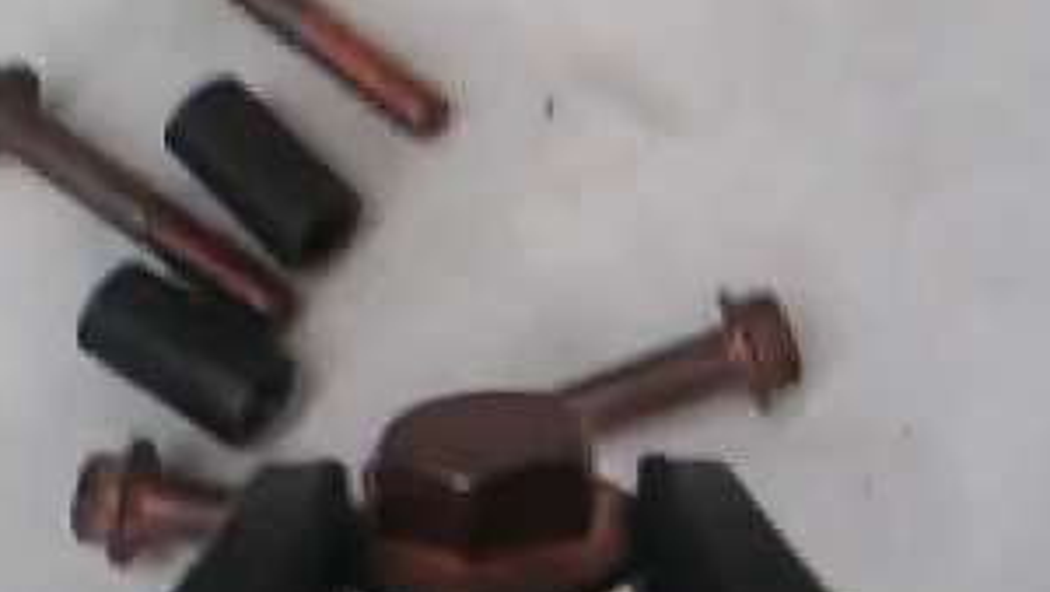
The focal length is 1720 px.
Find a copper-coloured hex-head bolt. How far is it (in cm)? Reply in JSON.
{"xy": [138, 506], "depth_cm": 27.5}
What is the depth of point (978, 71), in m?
0.30
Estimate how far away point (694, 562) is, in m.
0.10
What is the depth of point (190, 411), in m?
0.28
